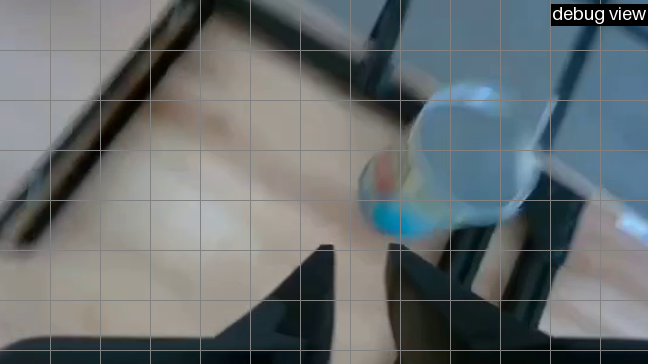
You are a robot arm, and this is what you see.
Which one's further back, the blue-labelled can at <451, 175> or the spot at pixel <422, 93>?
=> the spot at pixel <422, 93>
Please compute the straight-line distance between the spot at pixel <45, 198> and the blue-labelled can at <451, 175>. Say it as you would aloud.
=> two hundred thirty millimetres
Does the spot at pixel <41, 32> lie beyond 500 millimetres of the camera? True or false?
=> false
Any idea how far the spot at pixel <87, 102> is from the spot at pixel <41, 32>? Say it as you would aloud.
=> fifty-two millimetres
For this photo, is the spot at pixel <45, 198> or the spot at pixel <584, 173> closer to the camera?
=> the spot at pixel <45, 198>
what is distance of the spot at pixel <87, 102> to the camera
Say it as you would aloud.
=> two hundred eighteen millimetres
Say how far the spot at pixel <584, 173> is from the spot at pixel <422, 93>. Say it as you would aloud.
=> one hundred sixty-four millimetres
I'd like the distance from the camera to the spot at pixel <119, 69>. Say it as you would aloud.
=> two hundred twenty-seven millimetres
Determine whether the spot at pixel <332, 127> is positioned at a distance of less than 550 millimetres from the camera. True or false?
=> true
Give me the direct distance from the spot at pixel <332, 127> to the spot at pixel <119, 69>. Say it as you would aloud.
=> one hundred forty-four millimetres
